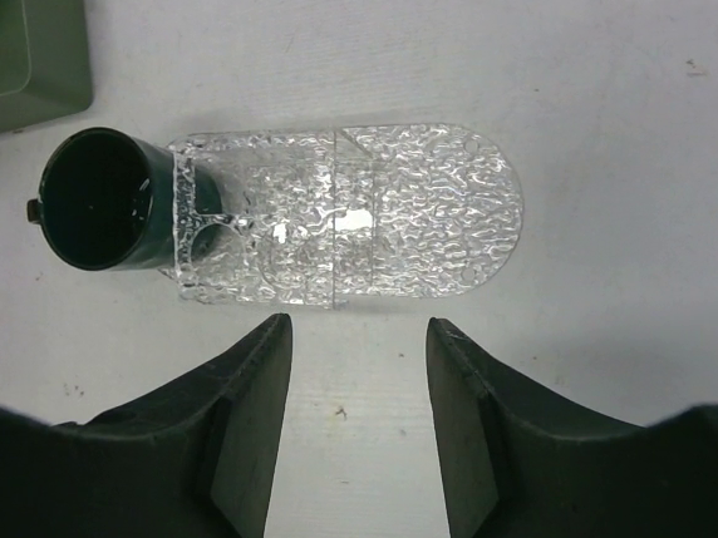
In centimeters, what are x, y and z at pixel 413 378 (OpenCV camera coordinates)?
(3.7, 7.4, 33.6)

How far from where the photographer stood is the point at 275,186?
14.26 inches

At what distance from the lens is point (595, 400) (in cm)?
30.3

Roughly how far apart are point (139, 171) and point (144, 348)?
0.140 metres

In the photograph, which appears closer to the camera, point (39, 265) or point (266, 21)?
point (266, 21)

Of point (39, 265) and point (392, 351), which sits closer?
point (392, 351)

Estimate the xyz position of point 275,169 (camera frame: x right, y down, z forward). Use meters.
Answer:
(-0.061, -0.073, 0.362)

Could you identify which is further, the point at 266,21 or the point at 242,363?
the point at 266,21

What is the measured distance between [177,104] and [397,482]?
32.8cm

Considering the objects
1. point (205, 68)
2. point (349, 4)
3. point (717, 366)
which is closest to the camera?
point (717, 366)

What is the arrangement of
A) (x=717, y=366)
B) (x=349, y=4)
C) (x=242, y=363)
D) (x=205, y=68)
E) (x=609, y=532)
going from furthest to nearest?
1. (x=205, y=68)
2. (x=349, y=4)
3. (x=717, y=366)
4. (x=242, y=363)
5. (x=609, y=532)

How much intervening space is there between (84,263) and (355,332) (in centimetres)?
17.9

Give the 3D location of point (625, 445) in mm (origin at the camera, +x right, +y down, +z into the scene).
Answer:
(23, 15, 42)

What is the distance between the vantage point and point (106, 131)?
29.9cm

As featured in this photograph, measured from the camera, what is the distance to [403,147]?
1.103ft

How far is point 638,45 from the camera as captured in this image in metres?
0.295

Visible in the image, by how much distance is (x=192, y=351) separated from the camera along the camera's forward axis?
38.6 cm

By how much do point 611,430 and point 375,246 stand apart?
0.999ft

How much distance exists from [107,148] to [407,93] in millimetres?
203

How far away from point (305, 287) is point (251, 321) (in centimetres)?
5.2

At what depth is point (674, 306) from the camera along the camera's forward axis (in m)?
0.290

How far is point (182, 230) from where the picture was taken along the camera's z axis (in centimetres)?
29.4

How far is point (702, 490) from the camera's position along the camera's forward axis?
34mm
